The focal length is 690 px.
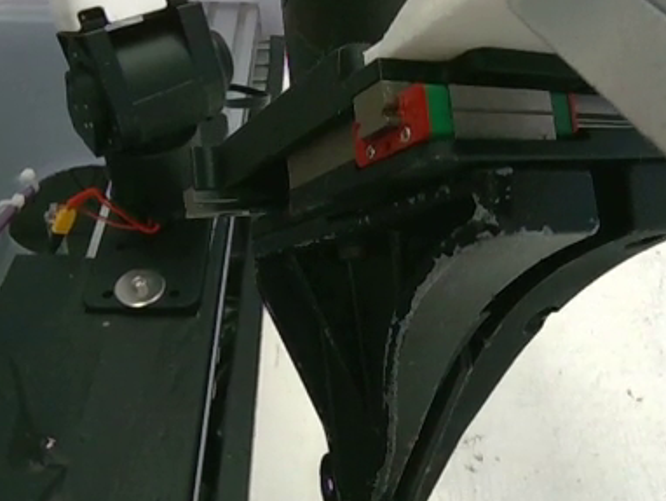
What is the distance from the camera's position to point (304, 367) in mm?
173

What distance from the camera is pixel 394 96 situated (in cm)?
9.4

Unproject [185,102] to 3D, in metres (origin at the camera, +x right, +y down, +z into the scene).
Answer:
(-0.081, -0.083, 0.391)

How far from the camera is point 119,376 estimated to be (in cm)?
38.7

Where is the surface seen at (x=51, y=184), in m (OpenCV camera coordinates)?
(-0.200, -0.047, 0.504)

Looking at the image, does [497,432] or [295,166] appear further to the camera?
[497,432]

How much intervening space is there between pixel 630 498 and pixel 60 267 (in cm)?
35.8

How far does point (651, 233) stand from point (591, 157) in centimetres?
2.3

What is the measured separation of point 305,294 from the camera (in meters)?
0.165

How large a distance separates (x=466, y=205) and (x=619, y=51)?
0.125 feet

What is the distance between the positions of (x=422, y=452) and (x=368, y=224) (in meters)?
0.060

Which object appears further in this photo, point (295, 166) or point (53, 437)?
point (53, 437)

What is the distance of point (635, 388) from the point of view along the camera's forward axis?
0.377 metres

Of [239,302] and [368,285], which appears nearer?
[368,285]

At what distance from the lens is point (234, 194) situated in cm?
15.5

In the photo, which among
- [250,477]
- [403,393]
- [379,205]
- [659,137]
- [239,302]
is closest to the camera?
[659,137]

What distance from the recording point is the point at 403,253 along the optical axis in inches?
4.76

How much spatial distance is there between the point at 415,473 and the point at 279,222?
2.56 inches

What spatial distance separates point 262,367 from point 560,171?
0.311m

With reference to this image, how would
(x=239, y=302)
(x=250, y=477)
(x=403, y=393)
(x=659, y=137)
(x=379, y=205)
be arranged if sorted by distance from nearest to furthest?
1. (x=659, y=137)
2. (x=379, y=205)
3. (x=403, y=393)
4. (x=250, y=477)
5. (x=239, y=302)

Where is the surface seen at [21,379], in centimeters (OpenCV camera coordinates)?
(-16.9, 7.0, 38.6)

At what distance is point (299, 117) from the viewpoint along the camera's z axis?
0.118 m

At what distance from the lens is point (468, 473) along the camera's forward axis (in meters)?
0.343
